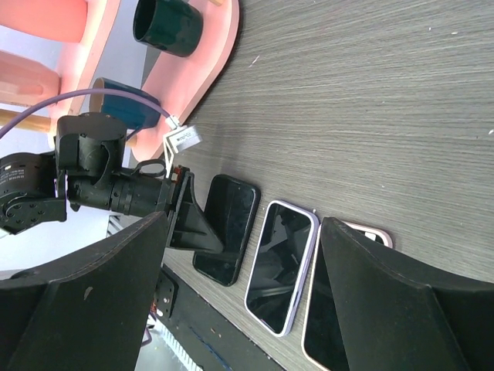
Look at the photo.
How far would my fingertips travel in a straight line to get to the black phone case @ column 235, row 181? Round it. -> ~28 cm
